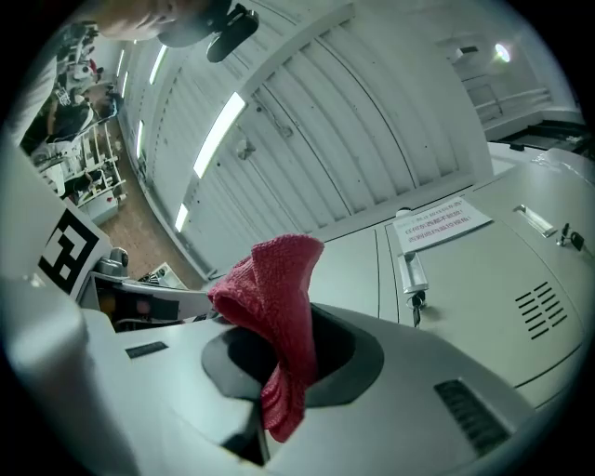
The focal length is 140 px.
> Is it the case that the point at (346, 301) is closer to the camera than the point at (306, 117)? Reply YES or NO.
YES
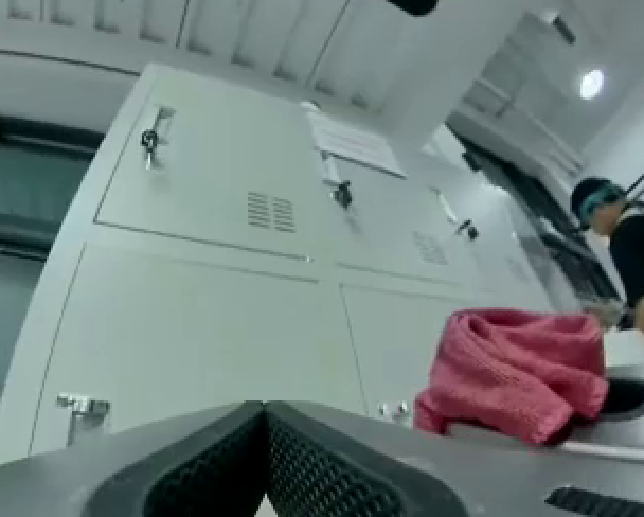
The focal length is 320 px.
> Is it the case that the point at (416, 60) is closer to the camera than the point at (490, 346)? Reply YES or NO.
NO
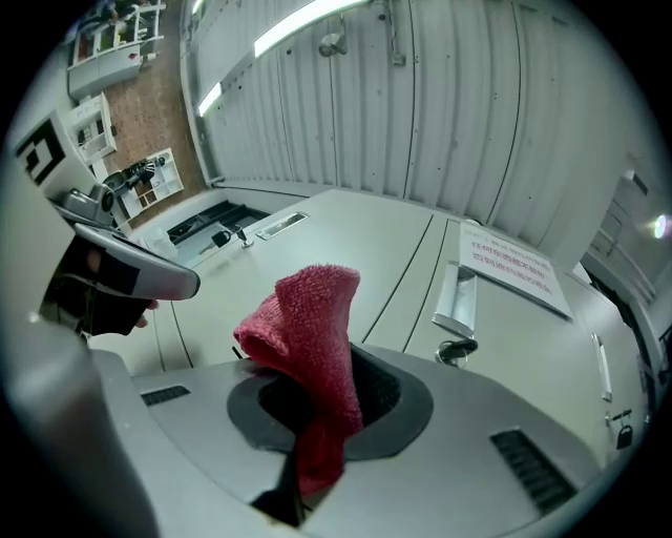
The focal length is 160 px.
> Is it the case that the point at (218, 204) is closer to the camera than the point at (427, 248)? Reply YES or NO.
NO
